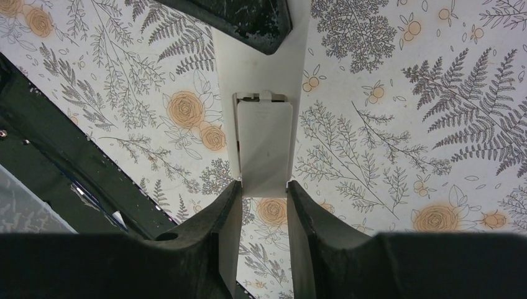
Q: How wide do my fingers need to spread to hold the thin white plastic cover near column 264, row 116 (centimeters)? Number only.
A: 2.4
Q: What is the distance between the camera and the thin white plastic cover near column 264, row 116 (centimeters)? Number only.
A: 12.0
